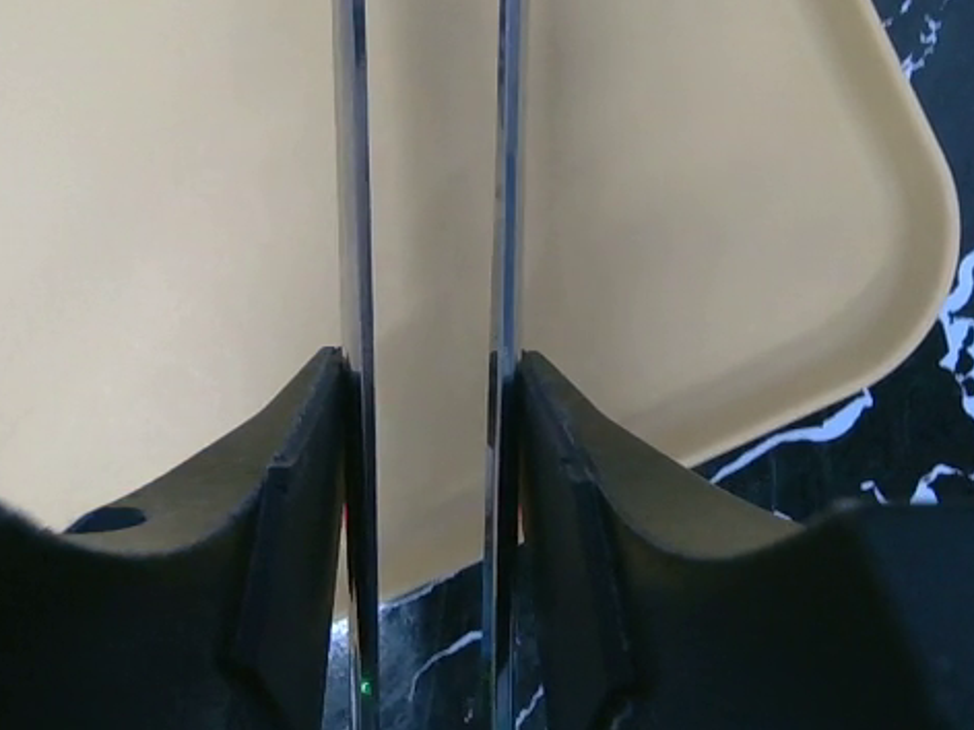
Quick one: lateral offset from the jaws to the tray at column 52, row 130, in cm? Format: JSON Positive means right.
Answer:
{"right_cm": -8.1}
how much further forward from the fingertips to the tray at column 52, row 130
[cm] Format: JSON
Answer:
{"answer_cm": 5.3}
